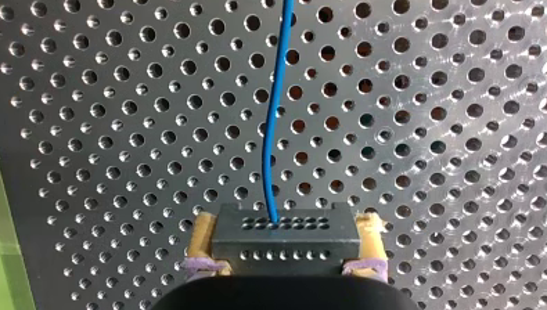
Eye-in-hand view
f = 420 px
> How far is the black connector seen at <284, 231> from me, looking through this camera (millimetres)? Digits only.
113
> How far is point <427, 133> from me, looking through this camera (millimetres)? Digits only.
233
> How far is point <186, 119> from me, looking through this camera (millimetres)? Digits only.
254
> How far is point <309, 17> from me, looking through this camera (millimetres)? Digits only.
223
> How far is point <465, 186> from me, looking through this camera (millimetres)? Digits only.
240
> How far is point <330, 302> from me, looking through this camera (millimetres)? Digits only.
71
